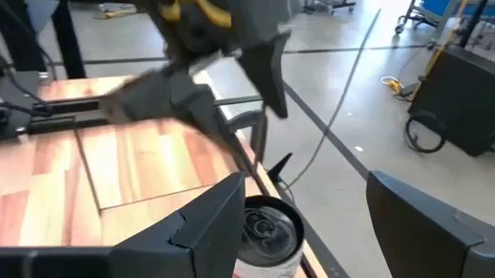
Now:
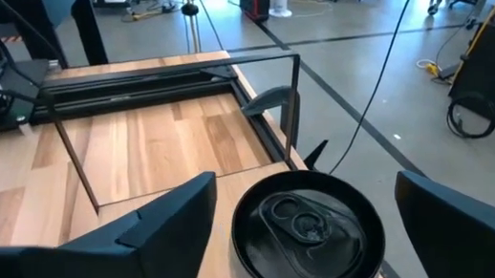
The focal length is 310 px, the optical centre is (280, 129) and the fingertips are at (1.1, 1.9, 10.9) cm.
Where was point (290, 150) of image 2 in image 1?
[257, 166]
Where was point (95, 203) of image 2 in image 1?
[98, 206]
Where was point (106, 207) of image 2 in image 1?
[107, 211]
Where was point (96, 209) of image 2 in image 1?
[99, 212]
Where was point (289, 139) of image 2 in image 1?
[256, 156]
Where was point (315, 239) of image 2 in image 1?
[267, 235]
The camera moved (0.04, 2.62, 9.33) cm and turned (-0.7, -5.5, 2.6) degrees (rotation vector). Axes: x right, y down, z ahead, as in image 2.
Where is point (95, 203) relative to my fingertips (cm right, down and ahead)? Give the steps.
In image 1: (98, 206)
Lens distortion: small
Corrected for the turn = (98, 206) rotated by (0.7, 5.5, -2.6) degrees = (140, 205)
Disparity in x = 140 - 95 = 45 px
Pixels from centre = 140 - 280 = -140 px
Depth = (focal length * move right - pixels from centre * move ahead) / disparity = (310 * 0.04 - (-140) * 9.33) / 45 = (12.4 - (-1306.2)) / 45 = 1318.6 / 45 = 29.3 cm
Right of the camera: about -17.7 cm
Down from the camera: about 7.0 cm
Offset = (right, down, depth) - fingertips = (-17.7, 7.0, 29.3) - (1.1, 1.9, 10.9) = (-18.8, 5.1, 18.4) cm
Would closing now pinch that exact spot? no
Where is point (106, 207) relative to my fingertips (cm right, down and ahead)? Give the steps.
In image 1: (107, 211)
Lens distortion: small
Corrected for the turn = (107, 211) rotated by (0.7, 5.5, -2.6) degrees = (148, 210)
Disparity in x = 148 - 106 = 42 px
Pixels from centre = 148 - 280 = -132 px
Depth = (focal length * move right - pixels from centre * move ahead) / disparity = (310 * 0.04 - (-132) * 9.33) / 42 = (12.4 - (-1231.56)) / 42 = 1243.96 / 42 = 29.6 cm
Right of the camera: about -16.8 cm
Down from the camera: about 7.5 cm
Offset = (right, down, depth) - fingertips = (-16.8, 7.5, 29.6) - (1.1, 1.9, 10.9) = (-17.9, 5.6, 18.7) cm
Would closing now pinch that exact spot? no
